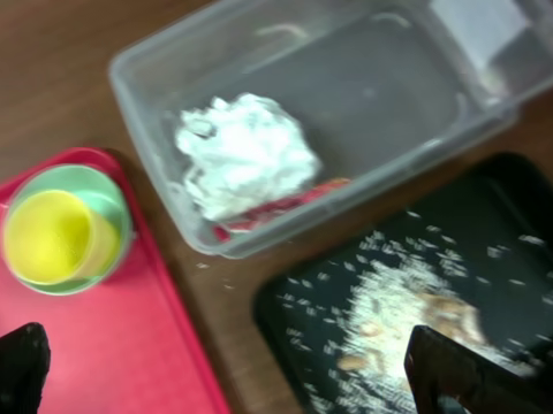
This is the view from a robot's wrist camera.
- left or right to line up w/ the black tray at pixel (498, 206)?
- right
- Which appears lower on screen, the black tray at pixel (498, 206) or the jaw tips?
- the jaw tips
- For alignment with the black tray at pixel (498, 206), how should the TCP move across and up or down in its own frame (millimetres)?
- right by 248 mm, down by 71 mm
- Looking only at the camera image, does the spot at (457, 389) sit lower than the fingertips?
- yes
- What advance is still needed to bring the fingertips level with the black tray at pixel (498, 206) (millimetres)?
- 240 mm
